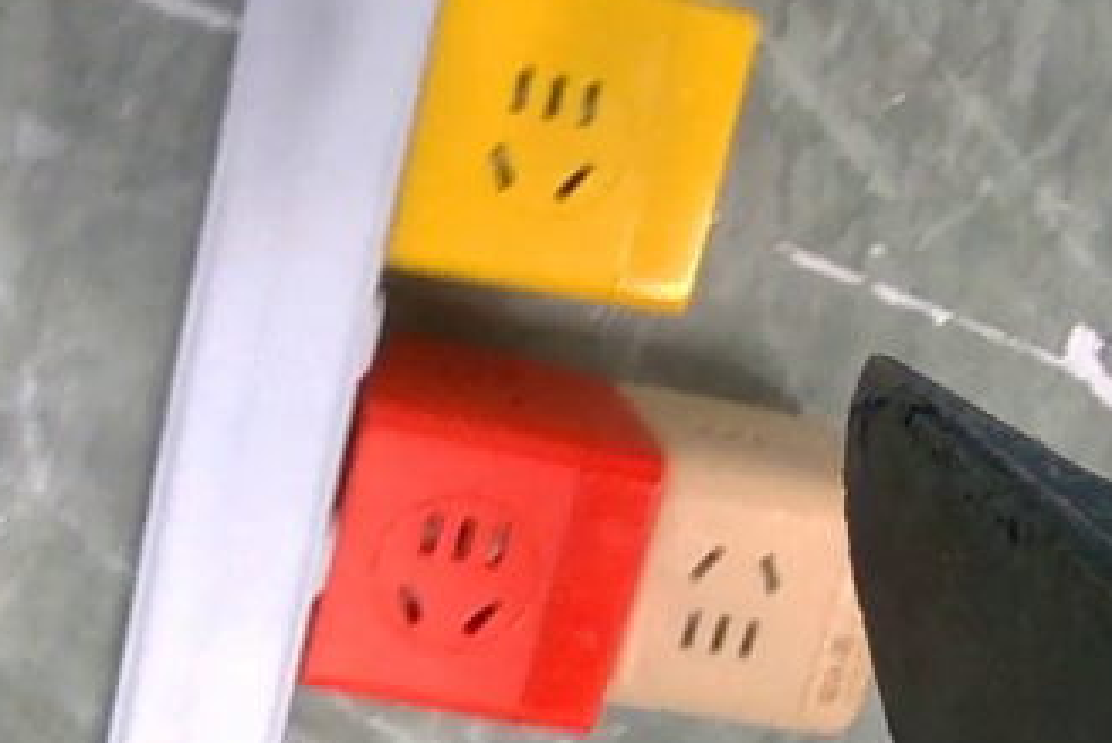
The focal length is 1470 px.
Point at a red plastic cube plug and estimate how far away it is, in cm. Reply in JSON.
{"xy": [506, 459], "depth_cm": 27.2}
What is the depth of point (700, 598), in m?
0.292
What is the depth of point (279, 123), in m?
0.236
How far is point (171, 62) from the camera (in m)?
0.309
